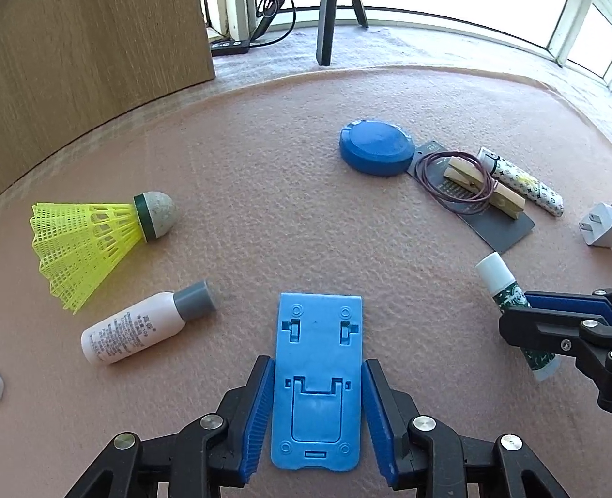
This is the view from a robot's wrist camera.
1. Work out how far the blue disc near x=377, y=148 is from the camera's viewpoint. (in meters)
~0.178 meters
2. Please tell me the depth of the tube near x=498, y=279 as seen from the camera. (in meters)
~0.124 meters
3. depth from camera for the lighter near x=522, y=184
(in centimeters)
~17.7 centimeters
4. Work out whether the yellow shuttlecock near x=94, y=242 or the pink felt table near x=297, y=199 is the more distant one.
The pink felt table
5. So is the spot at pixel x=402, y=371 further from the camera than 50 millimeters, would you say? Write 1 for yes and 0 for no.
1
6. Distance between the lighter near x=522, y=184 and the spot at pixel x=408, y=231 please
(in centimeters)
~11.2 centimeters
